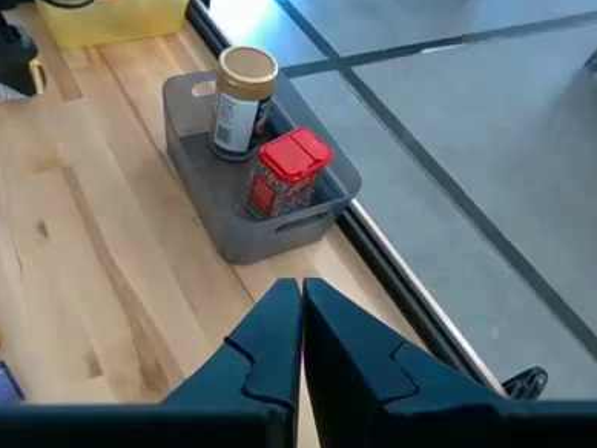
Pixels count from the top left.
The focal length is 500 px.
lens-to-red can at (293,158) distance (centimetres):
46.3
the gold-lidded jar at (246,63) end-to-end length (centimetres):
11.7
width (the gold-lidded jar at (246,63)) (centimetres):
4.9
range the grey bin at (250,238) to the red can at (293,158) (centimetres):
8.5
the grey bin at (250,238) range from camera (centimetres):
44.5
